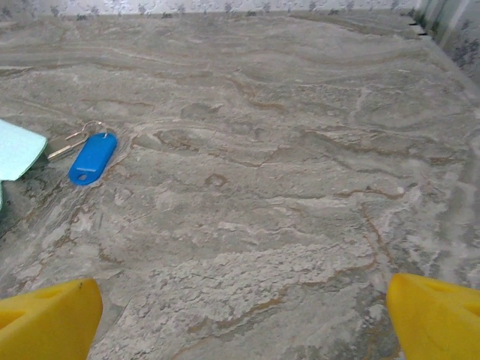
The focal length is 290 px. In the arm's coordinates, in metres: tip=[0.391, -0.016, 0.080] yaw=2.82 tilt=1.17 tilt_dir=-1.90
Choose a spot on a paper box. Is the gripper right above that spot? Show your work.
Paper box: pixel (15, 150)
Spot straight below the gripper: (244, 340)
Offset right in the picture ≈ -0.149 m
Offset up in the picture ≈ 0.108 m
Picture right, in the arm's axes = (cos(yaw), sin(yaw)) = (cos(2.82), sin(2.82)) = (-0.949, 0.316)
Picture up, in the arm's axes = (-sin(yaw), cos(yaw)) = (-0.316, -0.949)
Move = offset right * picture right + offset up * picture up = -0.149 * (-0.949, 0.316) + 0.108 * (-0.316, -0.949) = (0.107, -0.150) m
Target = tip + move = (0.391, -0.016) + (0.107, -0.150) = (0.498, -0.166) m
Distance to move = sqrt(0.107^2 + (-0.150)^2) = 0.184 m
Lined up (within 0.02 m)? 0.184 >= 0.02, so no
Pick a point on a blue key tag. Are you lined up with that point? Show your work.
Blue key tag: pixel (92, 157)
Spot straight below the gripper: (244, 340)
Offset right in the picture ≈ -0.107 m
Offset up in the picture ≈ 0.118 m
Picture right, in the arm's axes = (cos(yaw), sin(yaw)) = (cos(2.82), sin(2.82)) = (-0.949, 0.316)
Picture up, in the arm's axes = (-sin(yaw), cos(yaw)) = (-0.316, -0.949)
Move = offset right * picture right + offset up * picture up = -0.107 * (-0.949, 0.316) + 0.118 * (-0.316, -0.949) = (0.064, -0.146) m
Target = tip + move = (0.391, -0.016) + (0.064, -0.146) = (0.455, -0.162) m
Distance to move = sqrt(0.064^2 + (-0.146)^2) = 0.159 m
Lined up (within 0.02 m)? 0.159 >= 0.02, so no
